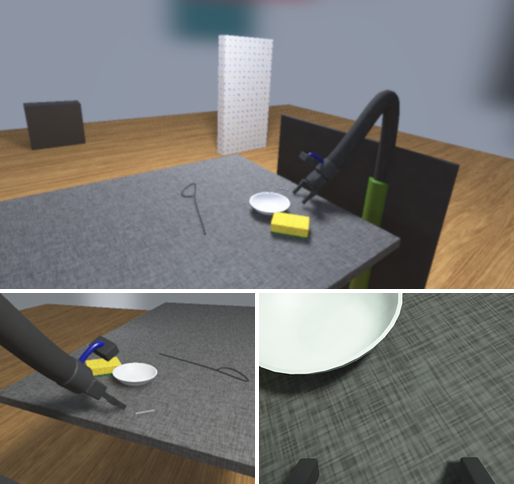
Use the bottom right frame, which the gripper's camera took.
If the end effector should aim straight at the bowl at column 321, row 328, what in-plane move is needed? -> 5.8 centimeters to the left, then 7.4 centimeters up
Range to the bowl at column 321, row 328? -> 18.8 centimeters
